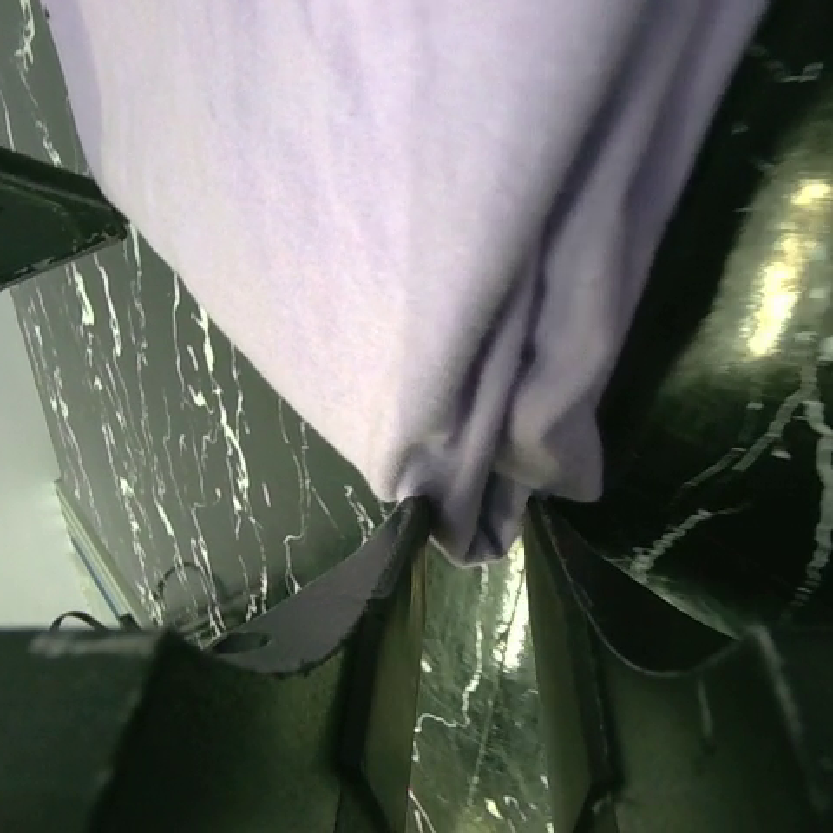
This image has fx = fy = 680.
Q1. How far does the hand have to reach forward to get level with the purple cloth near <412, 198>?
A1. 2.2 centimetres

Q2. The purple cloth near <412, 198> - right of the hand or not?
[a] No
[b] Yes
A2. [a]

